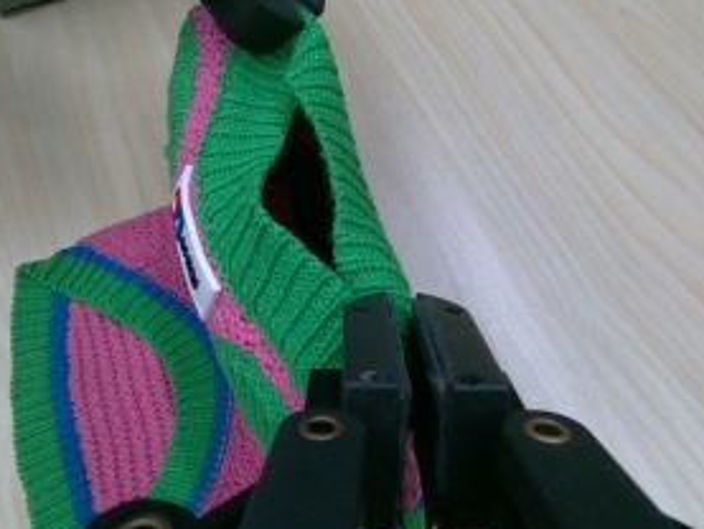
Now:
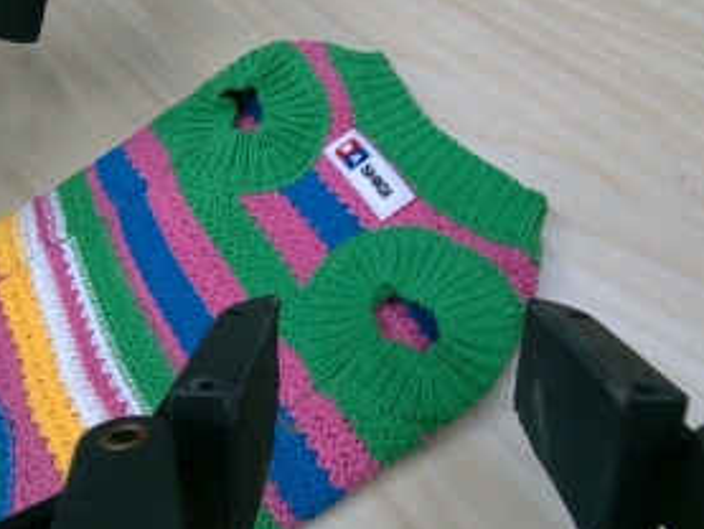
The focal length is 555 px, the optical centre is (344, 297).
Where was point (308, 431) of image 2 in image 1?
hidden
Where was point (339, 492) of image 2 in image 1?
hidden
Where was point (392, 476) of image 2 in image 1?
hidden
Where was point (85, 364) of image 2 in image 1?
hidden
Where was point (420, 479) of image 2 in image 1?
hidden
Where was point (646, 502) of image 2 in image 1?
on the gripper
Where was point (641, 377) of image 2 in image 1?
on the gripper
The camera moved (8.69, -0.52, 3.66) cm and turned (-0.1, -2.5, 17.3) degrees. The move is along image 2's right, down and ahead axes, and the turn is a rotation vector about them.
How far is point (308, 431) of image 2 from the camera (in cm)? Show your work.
Same point in image 1: hidden, so can't triangulate
Depth: about 16.1 cm
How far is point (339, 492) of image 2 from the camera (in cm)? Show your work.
Same point in image 1: hidden, so can't triangulate
Depth: about 15.6 cm
